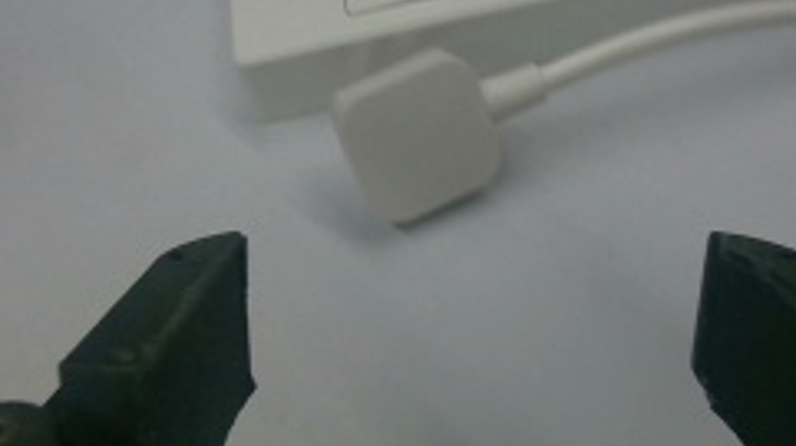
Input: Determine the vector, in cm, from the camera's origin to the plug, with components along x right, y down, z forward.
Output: (0.1, -2.9, 17.1)
